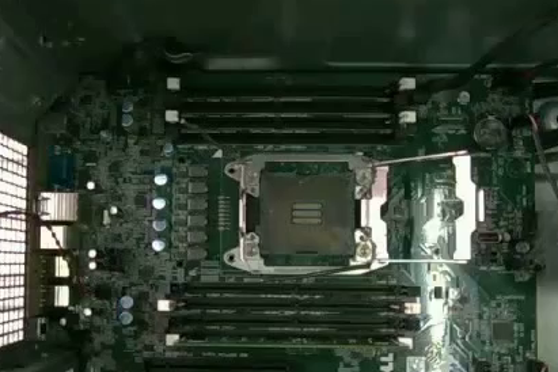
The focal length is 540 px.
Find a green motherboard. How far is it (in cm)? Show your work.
Pixel: (307, 245)
Endpoints: (44, 303), (534, 298)
Span in the image = √((534 − 44)² + (303 − 298)²) = 490 px
True span ≈ 30.0 cm
Distance = focal length × true span / span in the image = 540 × 30.0 / 490 = 33.1 cm
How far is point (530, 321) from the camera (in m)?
0.328
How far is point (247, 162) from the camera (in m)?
0.334
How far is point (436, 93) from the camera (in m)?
0.327
